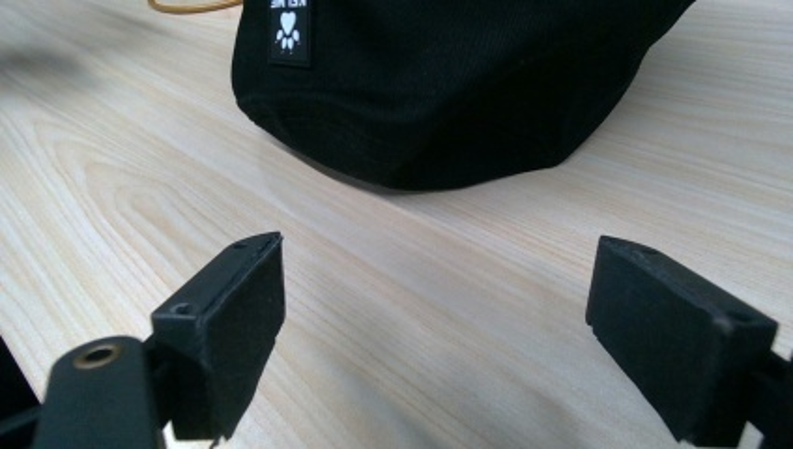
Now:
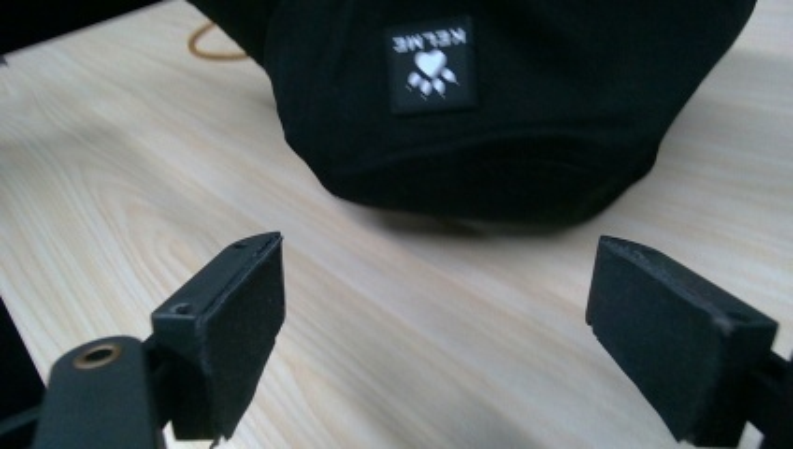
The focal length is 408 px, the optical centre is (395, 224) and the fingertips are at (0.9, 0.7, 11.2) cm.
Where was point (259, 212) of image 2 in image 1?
[223, 163]
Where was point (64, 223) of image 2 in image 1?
[17, 180]
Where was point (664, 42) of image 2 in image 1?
out of view
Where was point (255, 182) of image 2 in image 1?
[219, 134]
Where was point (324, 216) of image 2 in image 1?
[292, 166]
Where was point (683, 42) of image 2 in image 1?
out of view
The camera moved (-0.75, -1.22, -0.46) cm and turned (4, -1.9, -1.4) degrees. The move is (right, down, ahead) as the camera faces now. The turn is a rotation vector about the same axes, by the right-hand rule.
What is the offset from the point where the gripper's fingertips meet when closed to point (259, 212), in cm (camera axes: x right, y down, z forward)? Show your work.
Match in image 1: (223, 163)
Lens distortion: small
With the camera's turn undone = (223, 163) rotated by (-4, 1.9, 1.4) degrees = (241, 189)
Parallax in y = 189 - 212 = -23 px
Pixels from centre = 189 - 224 = -35 px
Depth = (focal length · move down - pixels from centre · move ahead) / parallax = (408 · (-1.22) - (-35) · (-0.46)) / (-23) = (-497.76 - 16.1) / (-23) = -513.86 / (-23) = 22.3 cm
Right of the camera = (x - centre x) · depth / focal length = (259 - 395) · 22.3 / 408 = -7.4 cm
Down from the camera = (y - centre y) · depth / focal length = (212 - 224) · 22.3 / 408 = -0.7 cm
Offset = (right, down, depth) - fingertips = (-7.4, -0.7, 22.3) - (0.9, 0.7, 11.2) = (-8.3, -1.4, 11.1) cm
If I closed now, would that point be between the fingertips? no
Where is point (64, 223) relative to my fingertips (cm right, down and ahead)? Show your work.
Match in image 1: (17, 180)
Lens distortion: small
With the camera's turn undone = (17, 180) rotated by (-4, 1.9, 1.4) degrees = (44, 201)
Parallax in y = 201 - 223 = -22 px
Pixels from centre = 201 - 224 = -23 px
Depth = (focal length · move down - pixels from centre · move ahead) / parallax = (408 · (-1.22) - (-23) · (-0.46)) / (-22) = (-497.76 - 10.58) / (-22) = -508.34 / (-22) = 23.1 cm
Right of the camera ≈ -19.0 cm
Down from the camera ≈ 0.0 cm
Offset = (right, down, depth) - fingertips = (-19.0, 0.0, 23.1) - (0.9, 0.7, 11.2) = (-19.9, -0.7, 11.9) cm
If I closed now, would that point be between the fingertips? no
